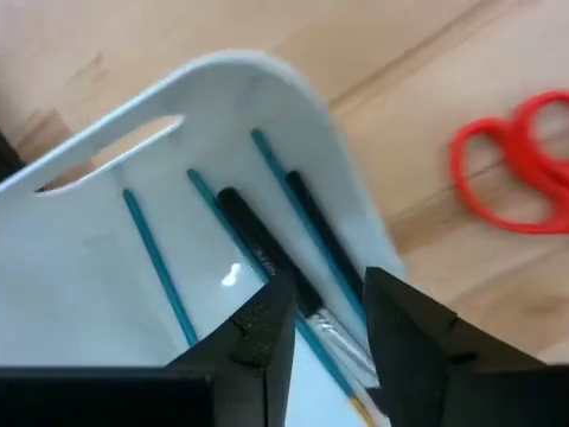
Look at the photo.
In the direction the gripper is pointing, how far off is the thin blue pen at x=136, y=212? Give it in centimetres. Roughly 8.0 centimetres
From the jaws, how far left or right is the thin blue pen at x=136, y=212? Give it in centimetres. 8.7 centimetres to the left
